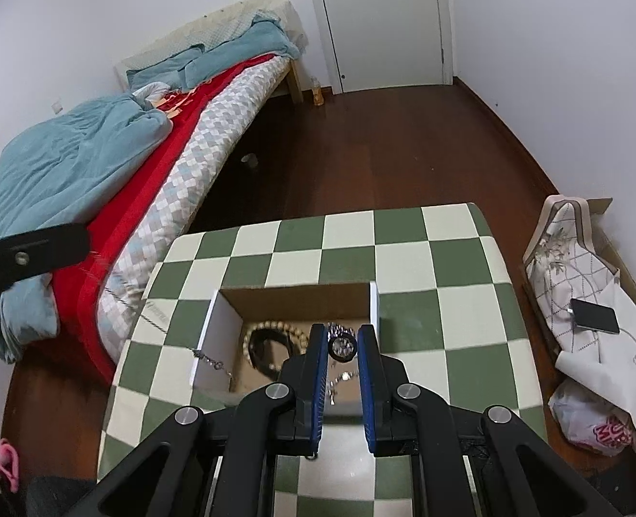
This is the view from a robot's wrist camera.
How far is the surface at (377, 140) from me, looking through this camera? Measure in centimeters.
146.0 centimeters
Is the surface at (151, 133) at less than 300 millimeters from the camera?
No
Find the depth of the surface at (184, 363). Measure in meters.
0.362 meters
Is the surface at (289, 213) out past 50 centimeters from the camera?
Yes
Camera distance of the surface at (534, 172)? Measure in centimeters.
101.9 centimeters
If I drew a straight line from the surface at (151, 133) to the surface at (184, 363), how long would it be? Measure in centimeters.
75.6 centimeters
